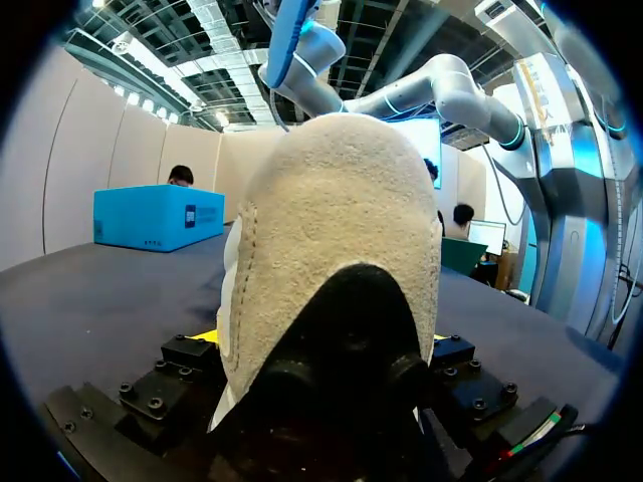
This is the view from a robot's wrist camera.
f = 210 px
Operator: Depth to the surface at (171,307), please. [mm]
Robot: About 166 millimeters
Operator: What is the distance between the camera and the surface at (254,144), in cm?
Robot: About 242.5 centimeters
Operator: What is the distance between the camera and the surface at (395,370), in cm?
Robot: About 4.7 centimeters
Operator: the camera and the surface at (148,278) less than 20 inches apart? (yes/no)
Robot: Yes
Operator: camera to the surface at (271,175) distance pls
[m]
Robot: About 0.063 meters
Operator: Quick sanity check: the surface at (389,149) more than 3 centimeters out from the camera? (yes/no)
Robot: Yes
